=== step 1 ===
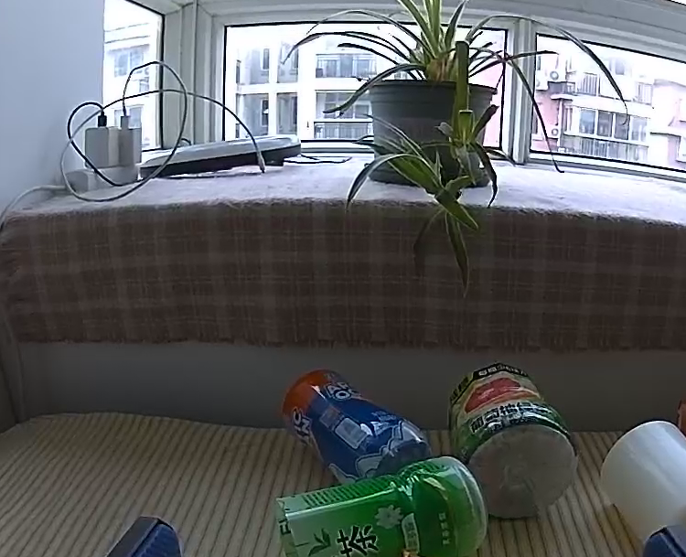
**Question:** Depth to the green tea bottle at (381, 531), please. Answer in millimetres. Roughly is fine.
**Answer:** 287 mm

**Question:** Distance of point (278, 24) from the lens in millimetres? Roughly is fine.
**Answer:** 1206 mm

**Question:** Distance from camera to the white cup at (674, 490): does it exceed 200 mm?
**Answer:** yep

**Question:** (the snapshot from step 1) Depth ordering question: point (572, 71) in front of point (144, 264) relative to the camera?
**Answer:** nope

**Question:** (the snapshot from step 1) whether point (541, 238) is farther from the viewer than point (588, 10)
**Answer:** nope

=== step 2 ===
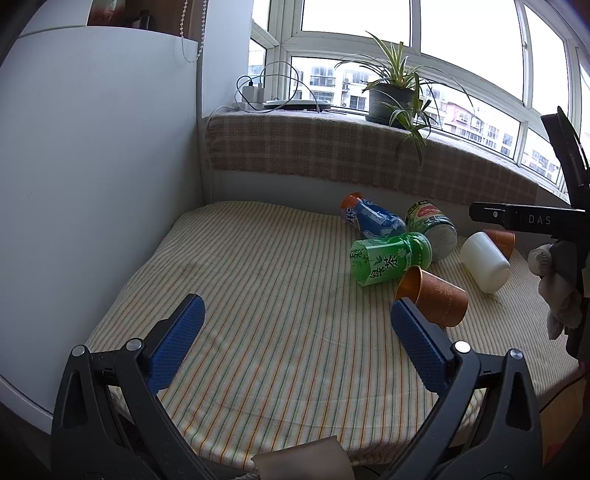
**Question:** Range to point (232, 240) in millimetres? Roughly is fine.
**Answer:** 374 mm

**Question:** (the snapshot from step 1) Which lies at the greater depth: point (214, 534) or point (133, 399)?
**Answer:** point (133, 399)

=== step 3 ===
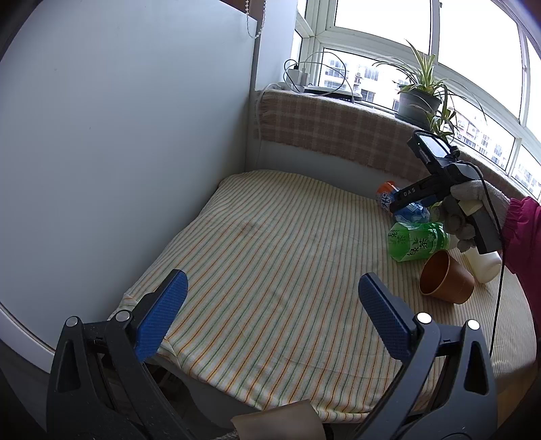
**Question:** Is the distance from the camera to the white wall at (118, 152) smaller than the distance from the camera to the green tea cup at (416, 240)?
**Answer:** yep

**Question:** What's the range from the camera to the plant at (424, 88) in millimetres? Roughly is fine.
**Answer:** 404 mm

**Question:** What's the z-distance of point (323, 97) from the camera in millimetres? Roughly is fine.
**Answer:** 467 mm

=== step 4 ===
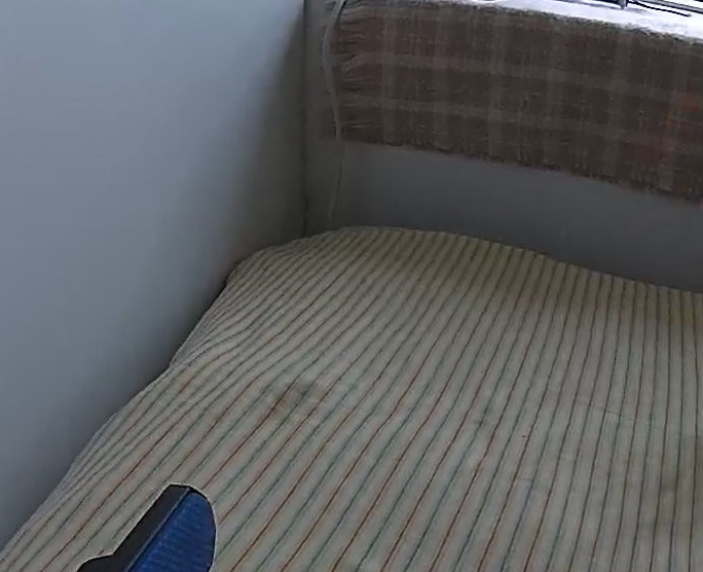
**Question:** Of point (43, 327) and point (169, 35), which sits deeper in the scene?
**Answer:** point (169, 35)

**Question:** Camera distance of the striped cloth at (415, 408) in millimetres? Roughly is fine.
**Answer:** 339 mm

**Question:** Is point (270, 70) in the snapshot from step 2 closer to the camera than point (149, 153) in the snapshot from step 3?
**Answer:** nope

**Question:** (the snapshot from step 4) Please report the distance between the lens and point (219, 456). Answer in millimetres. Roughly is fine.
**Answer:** 306 mm

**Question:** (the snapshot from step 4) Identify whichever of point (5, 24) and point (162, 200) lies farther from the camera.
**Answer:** point (162, 200)

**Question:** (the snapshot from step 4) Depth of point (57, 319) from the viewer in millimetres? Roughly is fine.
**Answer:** 339 mm

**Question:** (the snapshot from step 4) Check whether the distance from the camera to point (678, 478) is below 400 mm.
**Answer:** yep

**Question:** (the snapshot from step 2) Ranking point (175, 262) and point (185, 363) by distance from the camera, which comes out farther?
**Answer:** point (175, 262)

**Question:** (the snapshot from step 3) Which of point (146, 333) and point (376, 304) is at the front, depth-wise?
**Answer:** point (146, 333)

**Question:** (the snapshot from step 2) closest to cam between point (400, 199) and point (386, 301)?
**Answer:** point (386, 301)

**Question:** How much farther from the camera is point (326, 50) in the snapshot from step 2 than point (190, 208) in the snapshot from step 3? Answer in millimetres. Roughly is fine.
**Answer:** 500 mm

